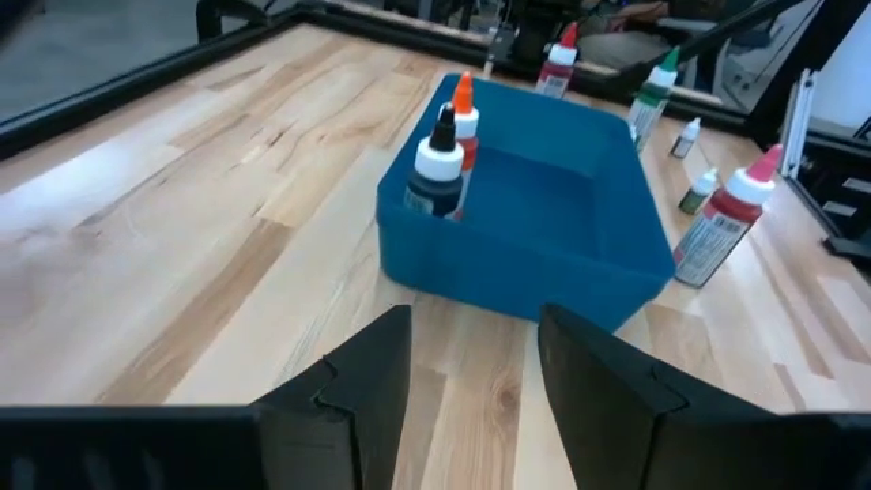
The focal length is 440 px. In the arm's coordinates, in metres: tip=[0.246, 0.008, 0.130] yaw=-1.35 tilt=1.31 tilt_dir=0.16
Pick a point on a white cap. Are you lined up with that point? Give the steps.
White cap: at (437, 164)
Spot straight below the gripper: below the picture
Error right in the picture ≈ -0.005 m
Error up in the picture ≈ 0.153 m
Picture right, in the arm's axes = (cos(yaw), sin(yaw)) = (cos(-1.35), sin(-1.35)) = (0.219, -0.976)
Picture up, in the arm's axes = (-sin(yaw), cos(yaw)) = (0.976, 0.219)
Move = error right × picture right + error up × picture up = -0.005 × (0.219, -0.976) + 0.153 × (0.976, 0.219) = (0.148, 0.038) m
Goal = tip + move = (0.246, 0.008) + (0.148, 0.038) = (0.394, 0.046) m
Length of the move = √(0.148² + 0.038²) = 0.153 m
Lined up (within 0.02 m)? 0.153 ≥ 0.02, so no
